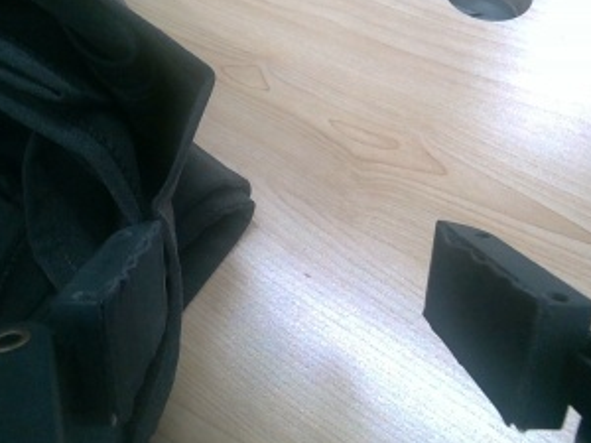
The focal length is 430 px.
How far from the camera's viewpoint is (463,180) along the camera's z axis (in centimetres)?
20.8

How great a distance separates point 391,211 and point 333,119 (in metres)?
0.059

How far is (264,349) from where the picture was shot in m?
0.170

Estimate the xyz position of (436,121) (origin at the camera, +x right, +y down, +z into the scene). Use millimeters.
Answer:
(71, -51, 224)

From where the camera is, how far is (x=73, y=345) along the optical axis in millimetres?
60

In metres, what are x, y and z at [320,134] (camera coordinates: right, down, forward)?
(0.012, -0.044, 0.219)

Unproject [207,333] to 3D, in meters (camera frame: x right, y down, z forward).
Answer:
(-0.036, 0.046, 0.172)

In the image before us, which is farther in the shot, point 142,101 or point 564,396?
point 142,101

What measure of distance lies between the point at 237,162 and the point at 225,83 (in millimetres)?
53

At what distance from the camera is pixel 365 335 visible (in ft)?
0.570

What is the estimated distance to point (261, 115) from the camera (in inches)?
8.81

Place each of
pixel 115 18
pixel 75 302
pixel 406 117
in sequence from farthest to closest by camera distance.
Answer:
pixel 406 117, pixel 115 18, pixel 75 302

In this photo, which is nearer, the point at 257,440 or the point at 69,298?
the point at 69,298

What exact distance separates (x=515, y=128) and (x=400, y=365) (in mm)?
134

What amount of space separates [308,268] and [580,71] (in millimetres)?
186

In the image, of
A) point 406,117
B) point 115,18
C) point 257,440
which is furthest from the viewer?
point 406,117

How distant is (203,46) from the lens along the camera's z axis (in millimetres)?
246

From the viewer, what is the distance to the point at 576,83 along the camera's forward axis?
0.237 meters

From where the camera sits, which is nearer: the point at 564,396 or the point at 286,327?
the point at 564,396

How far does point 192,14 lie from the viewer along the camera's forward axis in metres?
0.259

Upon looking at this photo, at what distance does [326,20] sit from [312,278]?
0.531 feet

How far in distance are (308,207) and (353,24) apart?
0.126m

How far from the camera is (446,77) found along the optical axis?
9.36 inches
